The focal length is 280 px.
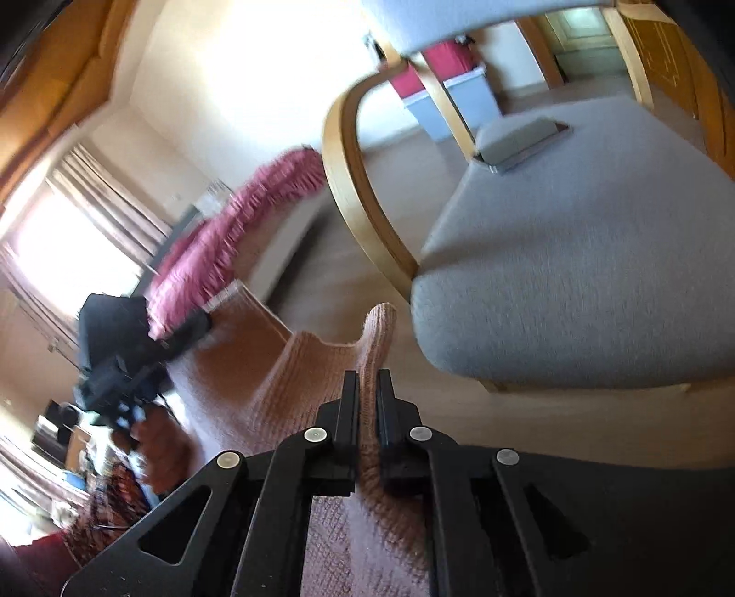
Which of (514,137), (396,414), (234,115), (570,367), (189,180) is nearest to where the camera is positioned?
(396,414)

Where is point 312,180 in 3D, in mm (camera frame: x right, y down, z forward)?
(-343, -833, 1722)

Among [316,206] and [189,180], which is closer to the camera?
[316,206]

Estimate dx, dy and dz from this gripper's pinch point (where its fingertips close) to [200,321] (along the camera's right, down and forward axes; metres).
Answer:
(-0.149, -0.024, 0.098)

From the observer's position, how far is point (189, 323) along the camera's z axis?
0.23m

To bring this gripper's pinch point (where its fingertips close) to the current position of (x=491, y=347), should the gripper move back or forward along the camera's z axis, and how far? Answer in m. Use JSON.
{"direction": "forward", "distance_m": 0.105}

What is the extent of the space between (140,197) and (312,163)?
2.33m

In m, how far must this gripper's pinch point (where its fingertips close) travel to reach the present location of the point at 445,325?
0.16

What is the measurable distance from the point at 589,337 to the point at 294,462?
0.21 meters

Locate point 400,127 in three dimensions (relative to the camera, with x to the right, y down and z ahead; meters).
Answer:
(0.292, -1.444, 1.950)

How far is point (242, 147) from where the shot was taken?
2455mm

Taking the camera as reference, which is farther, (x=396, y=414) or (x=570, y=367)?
(x=570, y=367)

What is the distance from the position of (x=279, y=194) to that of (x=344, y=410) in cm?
167.1

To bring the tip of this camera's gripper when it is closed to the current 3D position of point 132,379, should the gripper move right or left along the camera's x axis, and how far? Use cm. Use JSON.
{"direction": "left", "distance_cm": 23.1}

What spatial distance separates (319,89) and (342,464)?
2464mm

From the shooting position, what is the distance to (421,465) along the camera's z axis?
72 millimetres

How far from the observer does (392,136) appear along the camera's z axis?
80.51 inches

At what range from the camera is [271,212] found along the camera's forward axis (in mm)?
1486

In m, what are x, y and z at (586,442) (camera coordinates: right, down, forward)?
(0.433, 0.262, 0.381)

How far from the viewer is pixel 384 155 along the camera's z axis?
204.6cm

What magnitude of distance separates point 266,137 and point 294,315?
79.29 inches

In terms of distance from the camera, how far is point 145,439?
0.21m

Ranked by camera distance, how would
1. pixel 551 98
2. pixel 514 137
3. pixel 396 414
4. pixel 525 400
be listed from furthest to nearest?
pixel 551 98 → pixel 525 400 → pixel 514 137 → pixel 396 414

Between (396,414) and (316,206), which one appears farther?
(316,206)

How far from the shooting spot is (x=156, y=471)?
0.650 ft

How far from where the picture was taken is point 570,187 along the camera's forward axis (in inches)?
9.44
